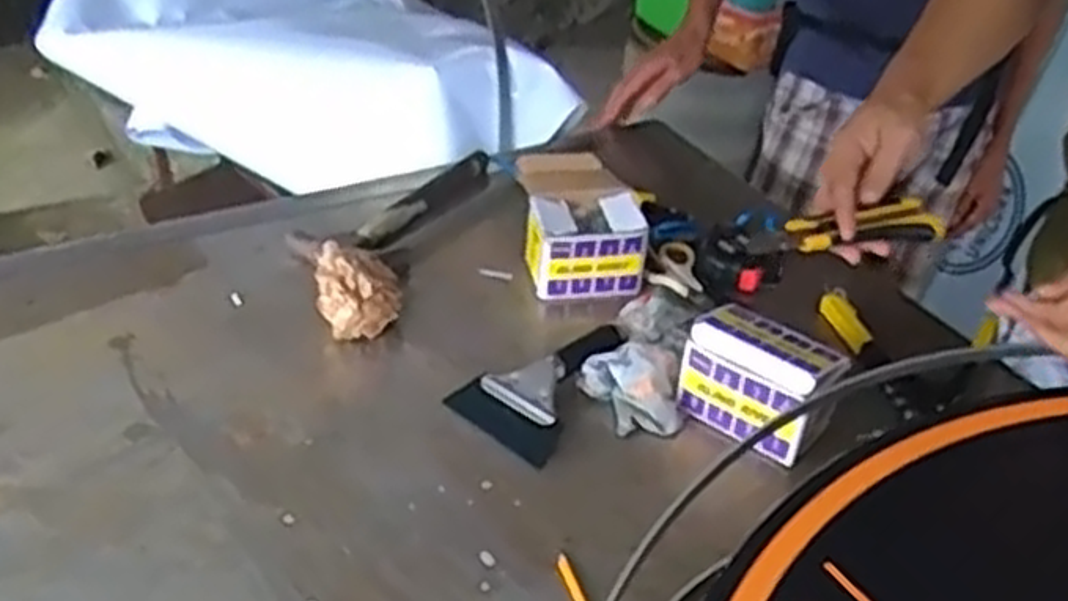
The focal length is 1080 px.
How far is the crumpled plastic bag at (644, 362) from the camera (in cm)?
104.9
